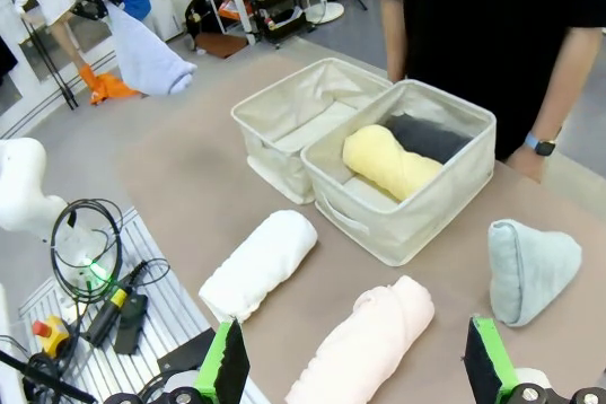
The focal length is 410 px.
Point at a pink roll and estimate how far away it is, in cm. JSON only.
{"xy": [362, 357], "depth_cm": 49.7}
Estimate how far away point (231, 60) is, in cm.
307.6
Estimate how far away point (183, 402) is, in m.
0.094
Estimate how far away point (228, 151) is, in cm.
92.1
